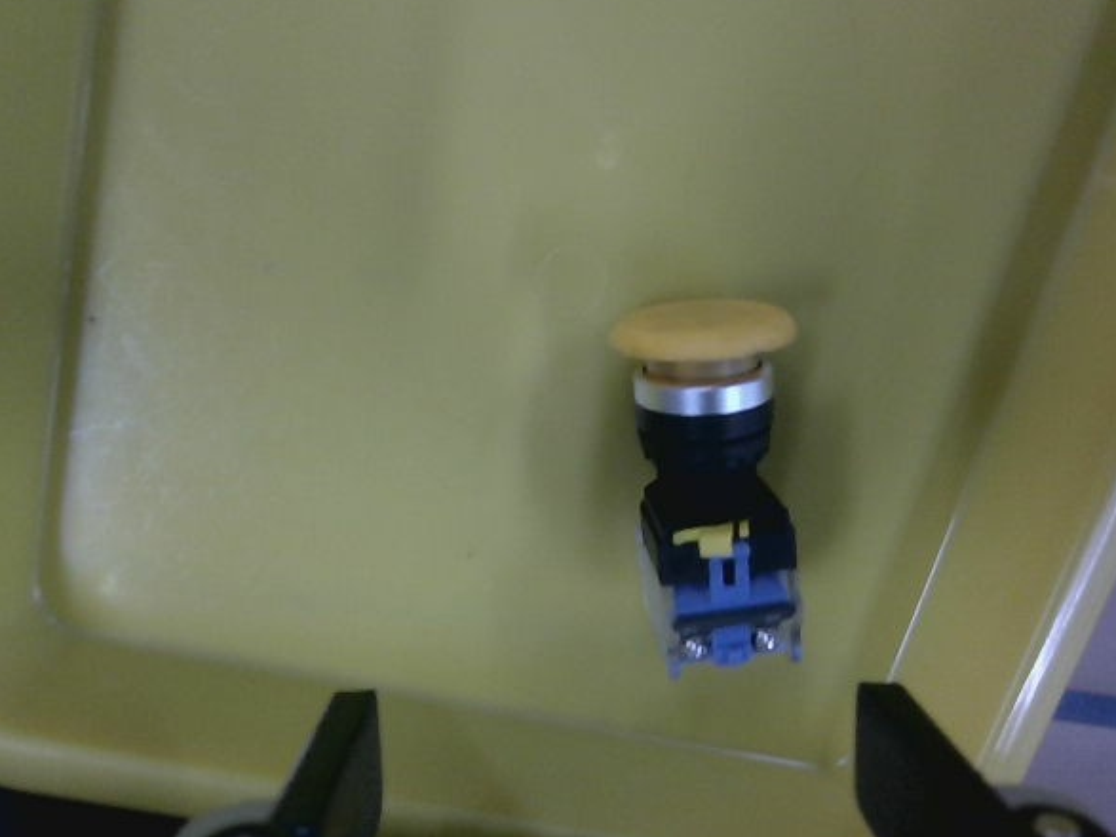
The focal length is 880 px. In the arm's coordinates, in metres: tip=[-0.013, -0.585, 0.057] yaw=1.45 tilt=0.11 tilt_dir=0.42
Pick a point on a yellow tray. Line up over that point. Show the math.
Yellow tray: at (305, 217)
Where the gripper would land: (580, 576)
Error right in the picture ≈ -0.059 m
Error up in the picture ≈ 0.090 m
Picture right, in the arm's axes = (cos(yaw), sin(yaw)) = (cos(1.45), sin(1.45)) = (0.121, 0.993)
Picture up, in the arm's axes = (-sin(yaw), cos(yaw)) = (-0.993, 0.121)
Move = error right × picture right + error up × picture up = -0.059 × (0.121, 0.993) + 0.090 × (-0.993, 0.121) = (-0.097, -0.048) m
New position = tip + move = (-0.013, -0.585) + (-0.097, -0.048) = (-0.110, -0.633) m
Distance to move = √((-0.097)² + (-0.048)²) = 0.108 m
Lined up to begin with (within 0.02 m)? 0.108 ≥ 0.02, so no
